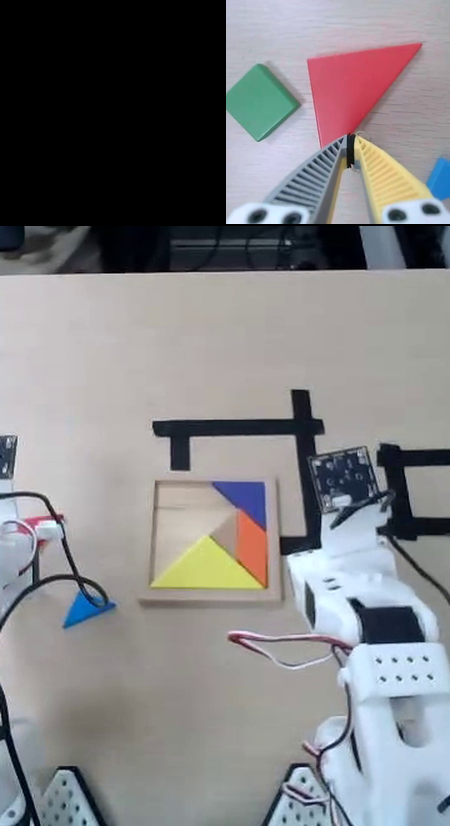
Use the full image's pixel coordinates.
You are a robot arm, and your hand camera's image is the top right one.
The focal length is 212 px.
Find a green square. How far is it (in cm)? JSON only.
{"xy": [258, 102], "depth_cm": 13.3}
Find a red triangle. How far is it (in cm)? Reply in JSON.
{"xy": [352, 86], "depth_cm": 13.2}
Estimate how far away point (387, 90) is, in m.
0.14
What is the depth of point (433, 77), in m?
0.13
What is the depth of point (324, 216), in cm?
7.9
